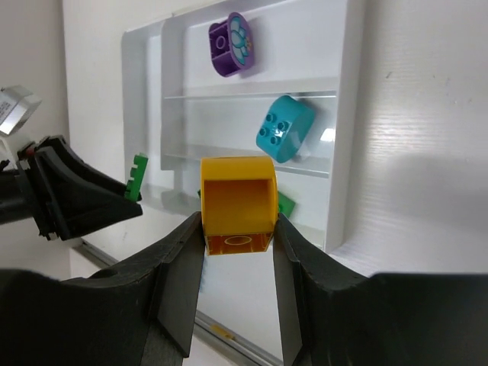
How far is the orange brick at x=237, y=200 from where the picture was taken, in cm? That's 13.2 cm.
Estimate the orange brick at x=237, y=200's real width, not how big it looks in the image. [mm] Roughly 33 mm.
